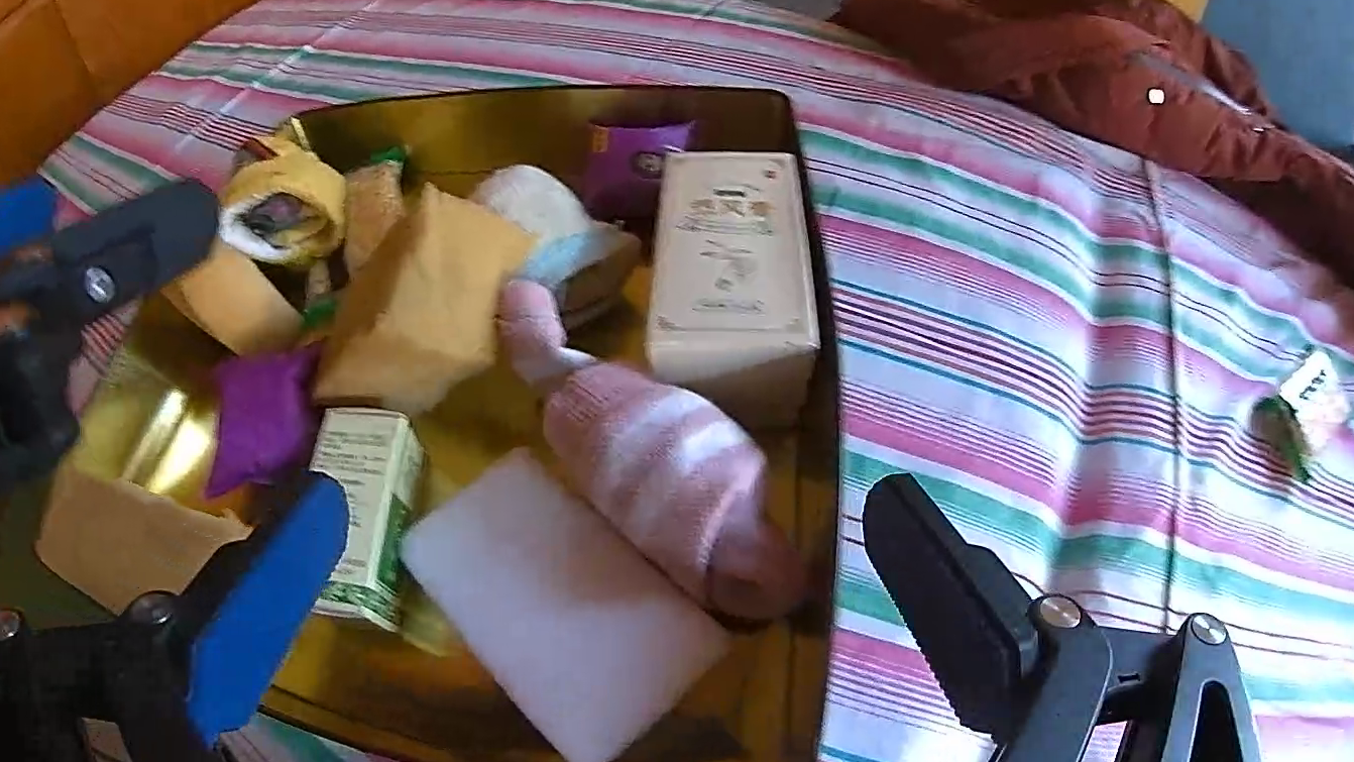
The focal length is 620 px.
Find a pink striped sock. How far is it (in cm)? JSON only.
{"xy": [658, 444], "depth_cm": 15.8}
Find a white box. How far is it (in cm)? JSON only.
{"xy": [735, 264], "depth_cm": 20.1}
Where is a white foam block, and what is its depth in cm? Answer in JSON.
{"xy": [567, 596], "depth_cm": 16.5}
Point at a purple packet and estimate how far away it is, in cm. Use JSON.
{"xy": [259, 413], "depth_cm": 20.2}
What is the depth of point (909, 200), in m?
0.29
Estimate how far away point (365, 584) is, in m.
0.16
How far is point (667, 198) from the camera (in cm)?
22.7
